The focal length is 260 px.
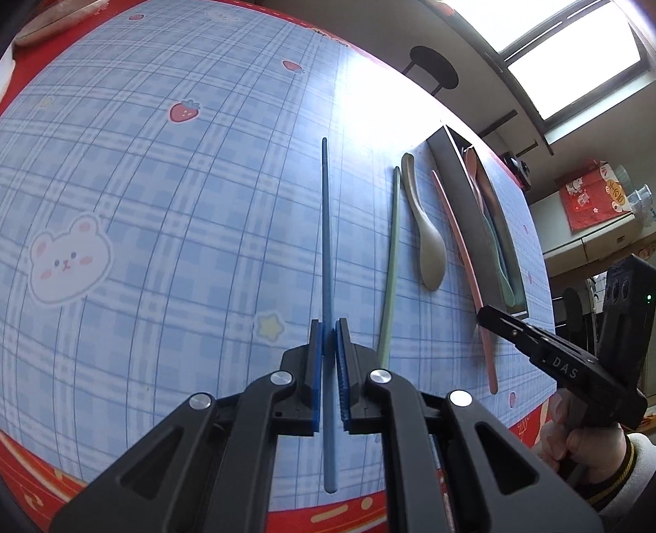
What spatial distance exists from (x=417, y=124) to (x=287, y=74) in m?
0.217

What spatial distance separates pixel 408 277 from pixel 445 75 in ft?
3.527

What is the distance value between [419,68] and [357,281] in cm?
116.6

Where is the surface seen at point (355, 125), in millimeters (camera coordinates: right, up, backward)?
(31, 155, -254)

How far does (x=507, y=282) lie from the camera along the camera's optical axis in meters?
0.273

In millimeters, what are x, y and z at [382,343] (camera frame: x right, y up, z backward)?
(39, -56, -180)

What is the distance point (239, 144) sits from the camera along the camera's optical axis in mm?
173

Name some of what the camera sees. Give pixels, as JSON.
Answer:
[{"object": "blue chopstick", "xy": [325, 230]}]

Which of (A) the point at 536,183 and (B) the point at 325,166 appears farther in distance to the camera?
(A) the point at 536,183

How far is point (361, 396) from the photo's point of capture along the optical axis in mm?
76

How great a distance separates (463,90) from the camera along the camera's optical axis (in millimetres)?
984

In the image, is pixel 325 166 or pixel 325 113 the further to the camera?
pixel 325 113

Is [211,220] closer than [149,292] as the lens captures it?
No

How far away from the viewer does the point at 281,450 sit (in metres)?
0.124

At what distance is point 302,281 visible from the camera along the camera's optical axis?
0.167 metres

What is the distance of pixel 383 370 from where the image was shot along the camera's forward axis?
0.082 m

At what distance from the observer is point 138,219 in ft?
0.402

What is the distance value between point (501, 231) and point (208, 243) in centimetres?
36.1
